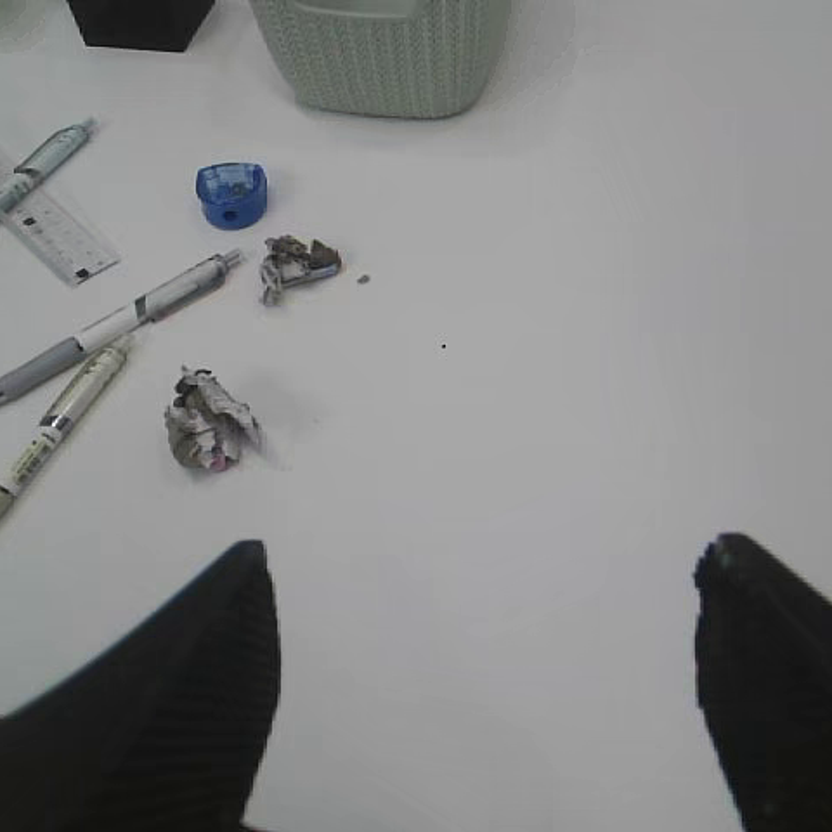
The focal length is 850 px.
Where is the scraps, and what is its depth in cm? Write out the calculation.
Location: (214, 422)
Endpoints: (174, 398), (240, 459)
Apparent size = √((240 − 174)² + (459 − 398)²) = 90 px
Physical size ≈ 4.0 cm
Depth = focal length × physical size / apparent size = 850 × 4.0 / 90 = 37.8 cm
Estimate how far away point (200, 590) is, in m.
0.101
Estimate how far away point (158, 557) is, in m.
0.360
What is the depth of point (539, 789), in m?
0.304
